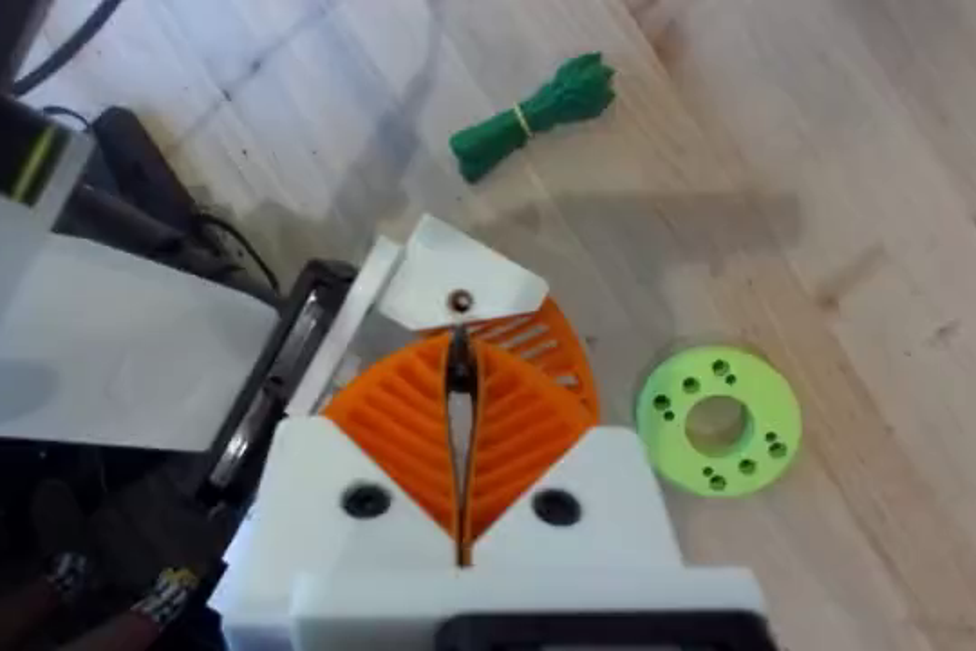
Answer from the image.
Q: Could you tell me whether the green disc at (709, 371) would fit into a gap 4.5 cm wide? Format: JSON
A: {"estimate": false}
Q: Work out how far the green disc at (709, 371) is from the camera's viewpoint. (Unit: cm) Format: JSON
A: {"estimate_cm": 38.0}
